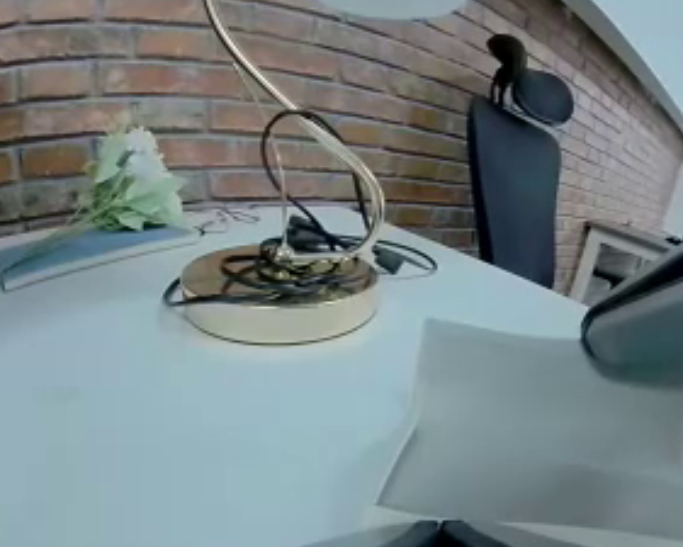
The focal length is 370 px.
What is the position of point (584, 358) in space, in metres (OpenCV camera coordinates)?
(0.105, 0.035, 0.133)

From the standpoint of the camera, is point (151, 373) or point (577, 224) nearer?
point (151, 373)

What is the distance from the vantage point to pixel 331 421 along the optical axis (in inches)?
6.65

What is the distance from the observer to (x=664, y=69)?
113.5 cm

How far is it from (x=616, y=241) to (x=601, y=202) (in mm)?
242

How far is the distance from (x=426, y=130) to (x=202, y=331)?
78.2cm

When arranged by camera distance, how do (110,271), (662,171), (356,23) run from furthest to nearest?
(662,171) → (356,23) → (110,271)

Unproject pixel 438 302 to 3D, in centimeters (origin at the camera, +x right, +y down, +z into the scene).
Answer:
(8.7, 2.5, 32.1)

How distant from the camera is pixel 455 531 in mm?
81

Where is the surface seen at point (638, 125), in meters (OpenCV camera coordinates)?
(1.390, -0.821, 1.412)

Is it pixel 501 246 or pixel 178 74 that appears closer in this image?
pixel 178 74

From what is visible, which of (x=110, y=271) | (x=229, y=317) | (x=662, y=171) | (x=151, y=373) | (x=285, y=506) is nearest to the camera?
(x=285, y=506)

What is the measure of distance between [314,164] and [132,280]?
1.651 feet

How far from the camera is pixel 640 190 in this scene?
1659mm

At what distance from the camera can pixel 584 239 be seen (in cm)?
144.8

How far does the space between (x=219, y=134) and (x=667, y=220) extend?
2939mm

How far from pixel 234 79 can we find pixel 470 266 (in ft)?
1.708

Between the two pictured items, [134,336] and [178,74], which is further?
[178,74]

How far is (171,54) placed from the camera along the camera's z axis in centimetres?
57.9

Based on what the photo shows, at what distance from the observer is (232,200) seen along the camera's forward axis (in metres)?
0.705

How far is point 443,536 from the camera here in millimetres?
83

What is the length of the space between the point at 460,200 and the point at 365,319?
82.3 centimetres

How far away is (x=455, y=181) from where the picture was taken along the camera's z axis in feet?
3.144
